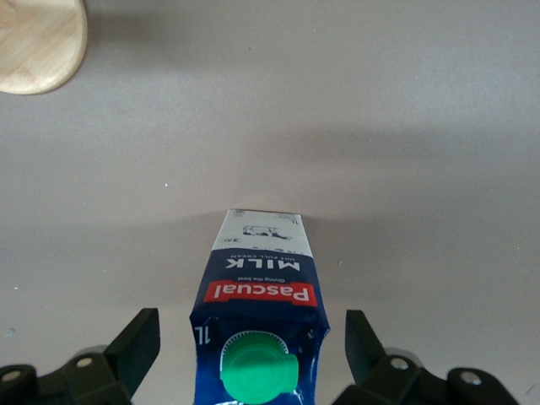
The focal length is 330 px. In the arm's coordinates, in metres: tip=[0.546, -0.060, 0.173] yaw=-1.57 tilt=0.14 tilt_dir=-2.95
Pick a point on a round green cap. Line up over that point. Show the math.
Round green cap: pixel (259, 371)
Going straight down, the gripper lands at: (252, 329)
Gap right in the image ≈ 0.003 m
Gap up in the image ≈ -0.009 m
Image right, in the arm's axes = (cos(yaw), sin(yaw)) = (cos(-1.57), sin(-1.57)) = (0.001, -1.000)
Image up, in the arm's axes = (-sin(yaw), cos(yaw)) = (1.000, 0.001)
Move = gap right × image right + gap up × image up = 0.003 × (0.001, -1.000) + (-0.009) × (1.000, 0.001) = (-0.009, -0.003) m
Goal = tip + move = (0.546, -0.060) + (-0.009, -0.003) = (0.537, -0.063) m
Length of the move = √((-0.009)² + (-0.003)²) = 0.009 m
Lined up before the move (within 0.02 m)? 0.009 < 0.02, so yes
